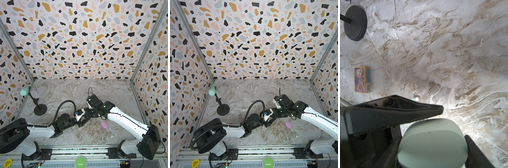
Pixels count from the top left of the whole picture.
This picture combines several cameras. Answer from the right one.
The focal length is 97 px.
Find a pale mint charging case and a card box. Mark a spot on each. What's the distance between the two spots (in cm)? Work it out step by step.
Pale mint charging case: at (432, 139), depth ≈ 7.6 cm
Card box: at (362, 79), depth ≈ 34.8 cm
Difference across the image ≈ 26.1 cm
Depth difference = 34.8 - 7.6 = 27.2 cm
Total distance = √(difference across the image² + depth difference²) = √(26.1² + 27.2²) = 37.7 cm
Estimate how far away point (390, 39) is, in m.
0.314
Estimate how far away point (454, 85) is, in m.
0.246
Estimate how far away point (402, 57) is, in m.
0.301
